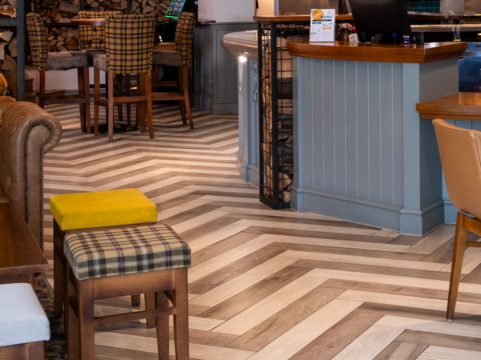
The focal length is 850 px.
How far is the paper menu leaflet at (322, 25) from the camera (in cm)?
569.9
